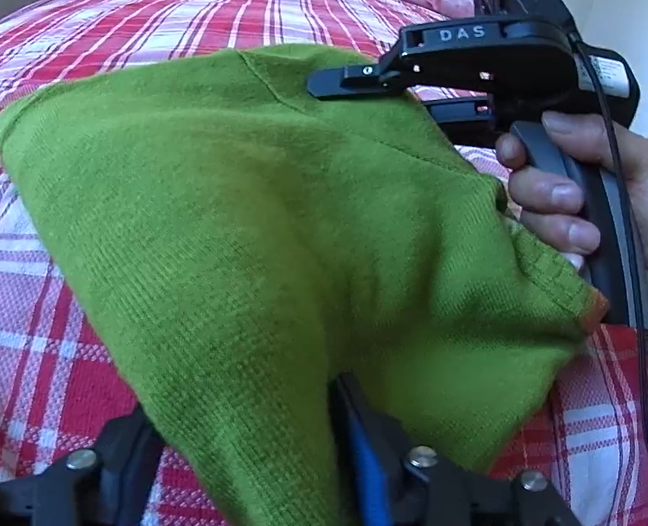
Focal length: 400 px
From the viewpoint of this photo, the small green knitted garment located at (232, 229) is ten centimetres away.
The z-distance from the camera to point (286, 438) is eight centimetres.
Point (375, 425) sits nine centimetres from the camera.
The segment joining the small green knitted garment located at (232, 229) and point (2, 12) has a length of two hundred three centimetres.
Of the two, point (502, 384) and point (418, 125), the one nearest the camera is point (502, 384).
